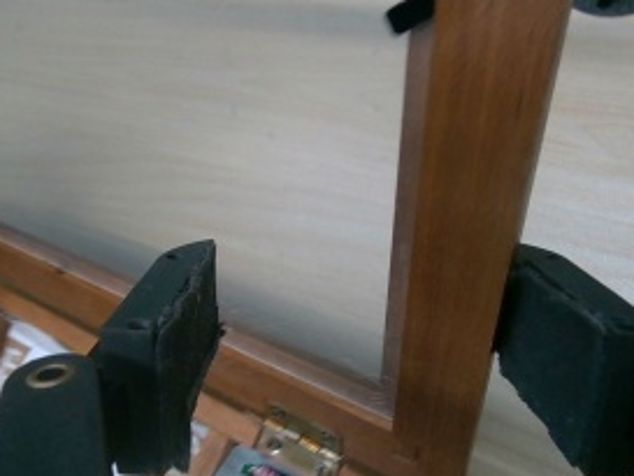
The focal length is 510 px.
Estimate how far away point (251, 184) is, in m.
0.249
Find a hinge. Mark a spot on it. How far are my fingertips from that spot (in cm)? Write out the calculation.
Where the fingertips would meet: at (349, 280), depth ≈ 11.2 cm
Hinge: at (303, 444), depth ≈ 13.7 cm
Ahead = object depth − fingertip depth = 13.7 − 11.2 = 2.5 cm
Right of the fingertips ≈ -1.1 cm
Down from the fingertips ≈ 4.7 cm
Straight-line distance = √(ahead² + right² + down²) = √(2.5² + (-1.1)² + 4.7²) = 5.4 cm
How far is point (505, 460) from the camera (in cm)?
16.6
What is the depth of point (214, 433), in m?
0.146
